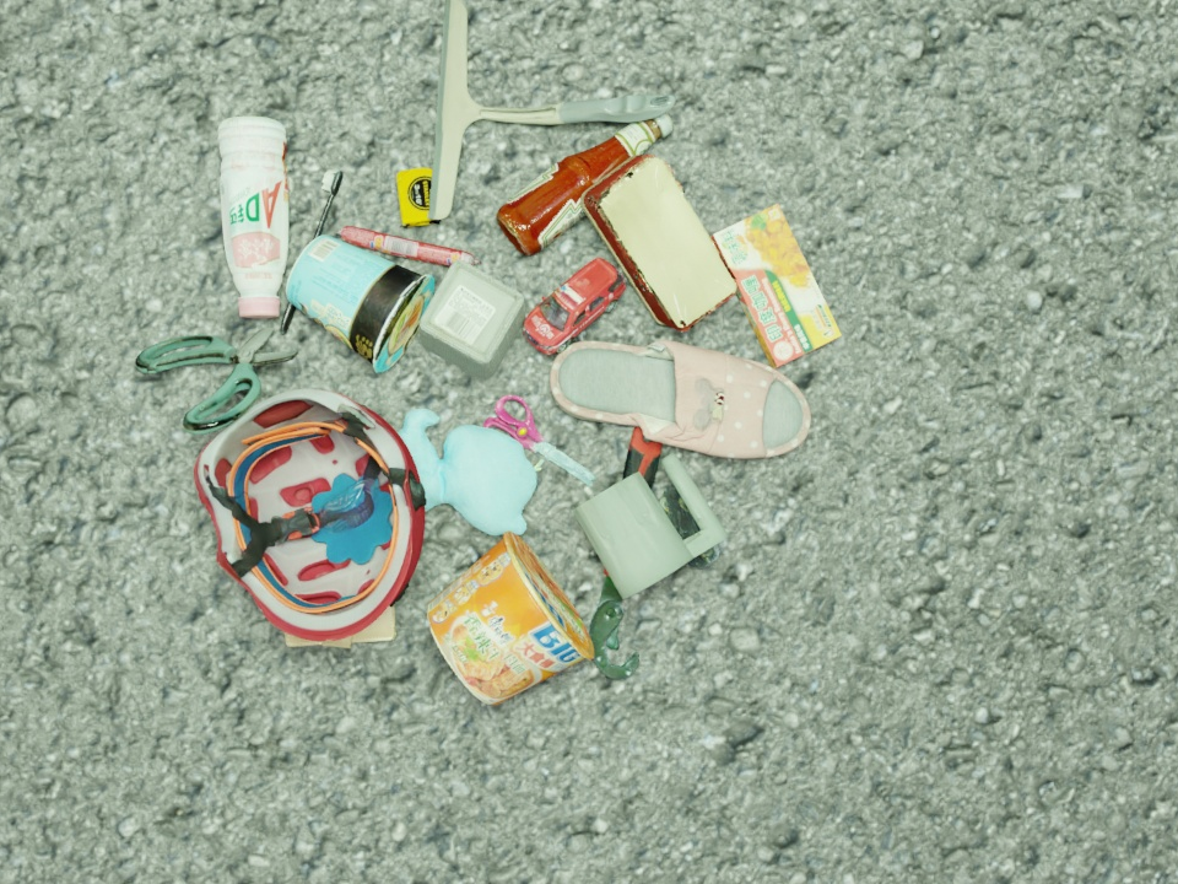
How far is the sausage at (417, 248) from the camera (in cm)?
117.2
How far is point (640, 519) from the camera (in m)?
1.085
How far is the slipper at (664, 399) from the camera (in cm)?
115.6
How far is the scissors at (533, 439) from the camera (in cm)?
117.7
